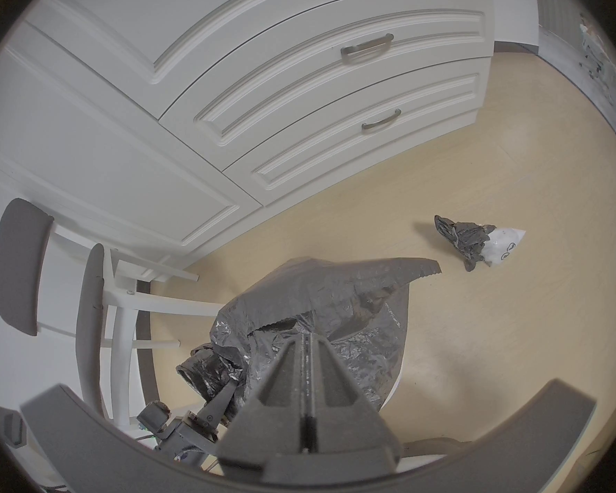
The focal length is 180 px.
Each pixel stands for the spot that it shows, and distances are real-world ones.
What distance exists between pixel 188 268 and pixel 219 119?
720 mm

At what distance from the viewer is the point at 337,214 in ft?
1.73

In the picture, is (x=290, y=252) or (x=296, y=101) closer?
(x=296, y=101)

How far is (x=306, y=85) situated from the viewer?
26.3 cm

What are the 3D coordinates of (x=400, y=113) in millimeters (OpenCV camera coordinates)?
(232, -328, 351)

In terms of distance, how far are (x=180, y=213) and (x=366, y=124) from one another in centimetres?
56.0

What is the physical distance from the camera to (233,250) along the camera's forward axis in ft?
2.17

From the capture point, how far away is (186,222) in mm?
493

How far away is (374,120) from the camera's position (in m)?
0.36

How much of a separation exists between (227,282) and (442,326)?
2.209 feet

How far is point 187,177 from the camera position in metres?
0.36

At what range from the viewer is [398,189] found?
0.47 m

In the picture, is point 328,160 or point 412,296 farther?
point 328,160

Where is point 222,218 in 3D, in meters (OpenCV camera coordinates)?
(-0.270, -0.089, 0.532)

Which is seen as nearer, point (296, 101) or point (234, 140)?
point (296, 101)

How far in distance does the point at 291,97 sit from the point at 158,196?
40.1 centimetres

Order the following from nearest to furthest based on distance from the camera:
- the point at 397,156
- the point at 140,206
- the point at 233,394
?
the point at 233,394, the point at 140,206, the point at 397,156

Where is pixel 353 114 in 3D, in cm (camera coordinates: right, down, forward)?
(10.4, -29.7, 34.2)

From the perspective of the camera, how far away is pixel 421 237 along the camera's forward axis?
16.16 inches

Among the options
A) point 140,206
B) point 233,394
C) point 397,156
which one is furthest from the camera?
point 397,156

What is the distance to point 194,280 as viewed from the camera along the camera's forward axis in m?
0.71

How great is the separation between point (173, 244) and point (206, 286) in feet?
0.71

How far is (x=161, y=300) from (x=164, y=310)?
0.075 ft
